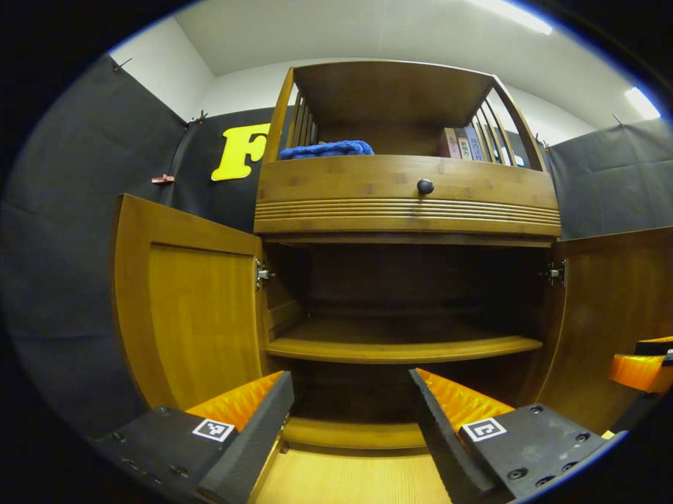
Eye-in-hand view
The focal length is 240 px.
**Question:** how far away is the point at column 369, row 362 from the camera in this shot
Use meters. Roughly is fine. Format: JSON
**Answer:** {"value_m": 0.35}

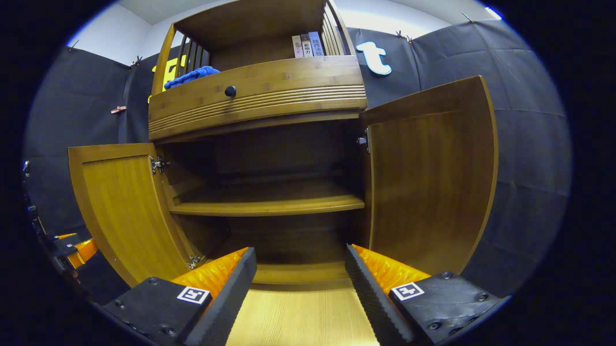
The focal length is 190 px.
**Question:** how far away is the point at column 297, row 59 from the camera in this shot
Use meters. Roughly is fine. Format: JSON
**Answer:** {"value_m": 0.34}

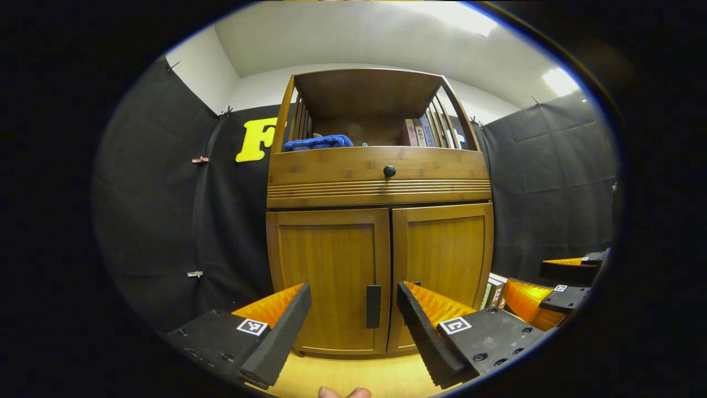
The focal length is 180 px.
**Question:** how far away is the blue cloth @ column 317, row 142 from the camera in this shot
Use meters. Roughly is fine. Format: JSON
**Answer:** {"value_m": 0.45}

